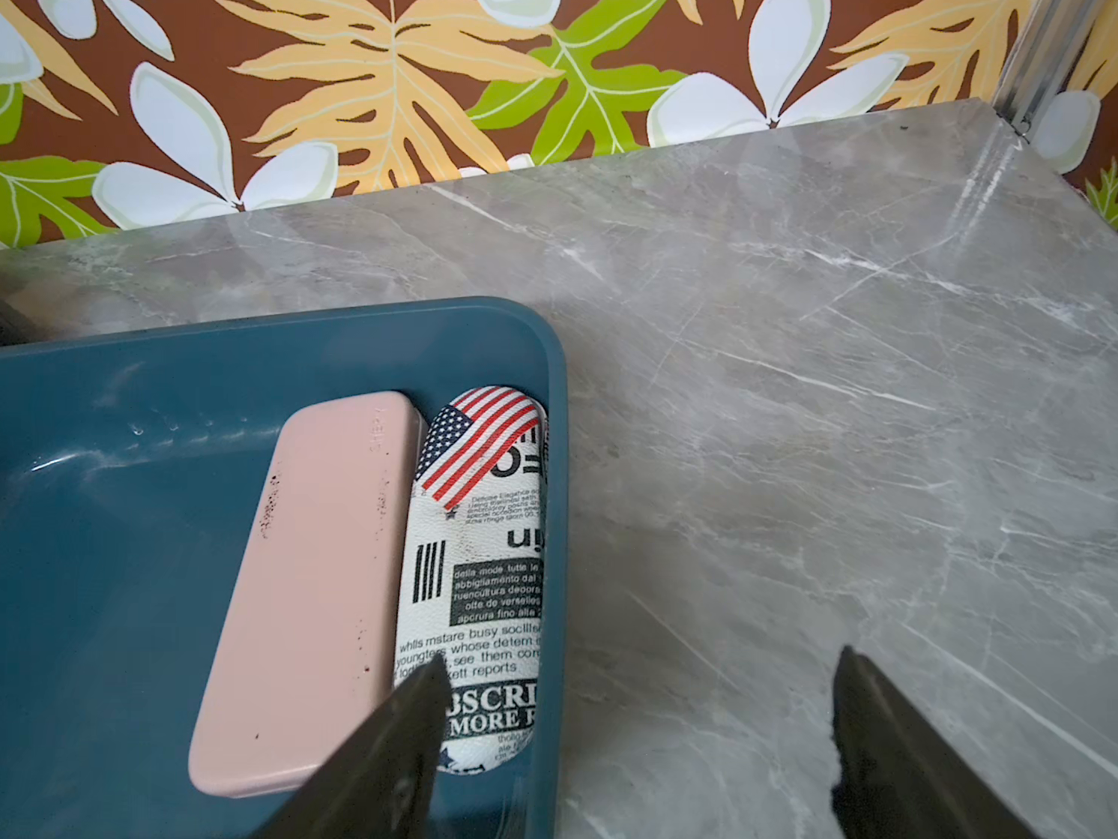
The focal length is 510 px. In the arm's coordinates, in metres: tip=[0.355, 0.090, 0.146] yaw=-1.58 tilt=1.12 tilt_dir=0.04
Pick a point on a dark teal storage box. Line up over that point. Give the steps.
Dark teal storage box: pixel (94, 450)
Where the gripper would land: (663, 759)
Error right in the picture ≈ -0.328 m
Error up in the picture ≈ 0.137 m
Picture right, in the arm's axes = (cos(yaw), sin(yaw)) = (cos(-1.58), sin(-1.58)) = (-0.009, -1.000)
Picture up, in the arm's axes = (-sin(yaw), cos(yaw)) = (1.000, -0.009)
Move = error right × picture right + error up × picture up = -0.328 × (-0.009, -1.000) + 0.137 × (1.000, -0.009) = (0.140, 0.327) m
Target = tip + move = (0.355, 0.090) + (0.140, 0.327) = (0.495, 0.417) m
Length of the move = √(0.140² + 0.327²) = 0.356 m
Already lined up (within 0.02 m)? 0.356 ≥ 0.02, so no
